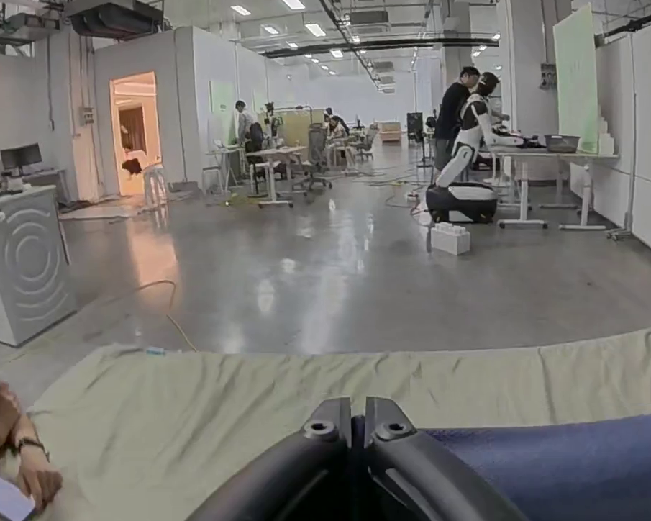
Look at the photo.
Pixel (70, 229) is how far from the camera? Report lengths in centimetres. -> Roughly 506.1 cm
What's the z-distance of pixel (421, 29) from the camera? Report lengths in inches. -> Roughly 264.0 in
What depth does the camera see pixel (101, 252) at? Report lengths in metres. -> Roughly 3.948 m
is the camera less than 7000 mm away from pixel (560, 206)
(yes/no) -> Yes
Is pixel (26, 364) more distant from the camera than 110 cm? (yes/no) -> Yes
